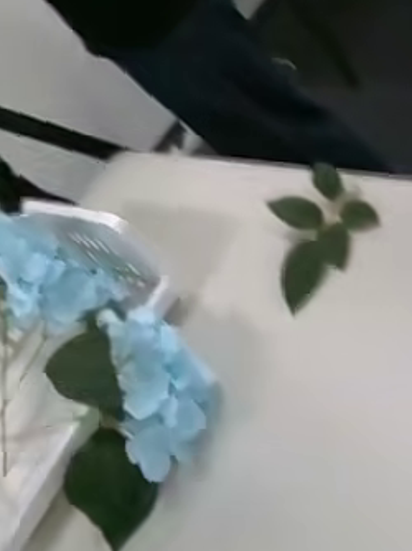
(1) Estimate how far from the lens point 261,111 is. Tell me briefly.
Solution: The estimated depth of point 261,111 from the camera is 107.6 cm.
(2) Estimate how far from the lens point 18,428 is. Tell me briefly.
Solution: The estimated depth of point 18,428 from the camera is 78.9 cm.
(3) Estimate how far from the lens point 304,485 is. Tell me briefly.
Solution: The estimated depth of point 304,485 from the camera is 50.9 cm.
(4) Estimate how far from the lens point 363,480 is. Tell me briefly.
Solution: The estimated depth of point 363,480 from the camera is 48.0 cm.
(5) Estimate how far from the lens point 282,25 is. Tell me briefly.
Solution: The estimated depth of point 282,25 from the camera is 246.7 cm.
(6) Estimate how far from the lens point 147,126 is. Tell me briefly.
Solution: The estimated depth of point 147,126 from the camera is 257.1 cm.
